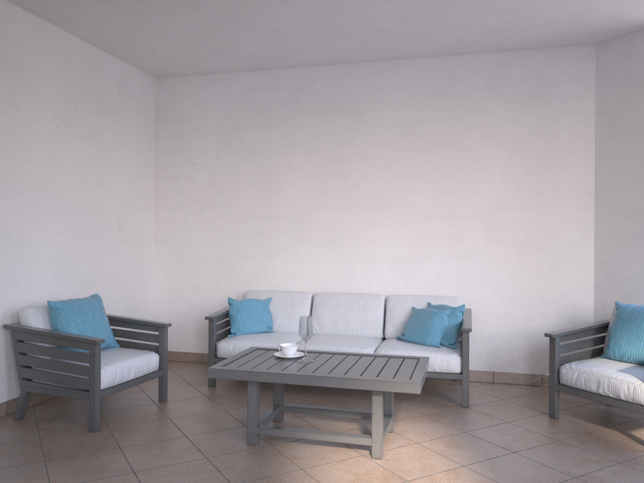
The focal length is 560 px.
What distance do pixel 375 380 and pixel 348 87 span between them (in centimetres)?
308

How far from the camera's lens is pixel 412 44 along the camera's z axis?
4.72m

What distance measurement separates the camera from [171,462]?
10.2 ft

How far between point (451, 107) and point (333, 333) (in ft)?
7.45

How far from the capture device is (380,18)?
416cm

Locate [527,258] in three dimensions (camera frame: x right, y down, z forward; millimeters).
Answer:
(1774, 144, 4819)

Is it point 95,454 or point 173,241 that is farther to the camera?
point 173,241

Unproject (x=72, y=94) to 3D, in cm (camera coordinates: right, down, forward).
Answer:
(-203, -120, 454)

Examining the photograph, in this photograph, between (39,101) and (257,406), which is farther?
(39,101)

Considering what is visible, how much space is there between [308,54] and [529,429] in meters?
3.52

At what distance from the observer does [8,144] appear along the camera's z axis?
392 centimetres

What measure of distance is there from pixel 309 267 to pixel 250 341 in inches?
39.7

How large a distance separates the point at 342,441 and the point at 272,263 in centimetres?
246

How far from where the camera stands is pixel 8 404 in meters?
3.93

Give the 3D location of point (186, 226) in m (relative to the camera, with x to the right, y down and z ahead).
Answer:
(-1.37, -0.15, 5.65)

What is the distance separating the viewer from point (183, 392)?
4.54 meters

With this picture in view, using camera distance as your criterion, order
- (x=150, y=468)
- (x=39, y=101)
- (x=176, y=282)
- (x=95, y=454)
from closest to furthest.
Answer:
(x=150, y=468) < (x=95, y=454) < (x=39, y=101) < (x=176, y=282)

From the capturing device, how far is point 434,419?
12.8 ft

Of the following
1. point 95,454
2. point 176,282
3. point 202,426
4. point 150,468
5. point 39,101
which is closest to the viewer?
point 150,468

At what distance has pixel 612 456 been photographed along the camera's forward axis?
324 cm

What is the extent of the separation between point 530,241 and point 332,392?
2.13m

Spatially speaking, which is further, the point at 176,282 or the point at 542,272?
the point at 176,282

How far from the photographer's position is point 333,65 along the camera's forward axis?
526 cm
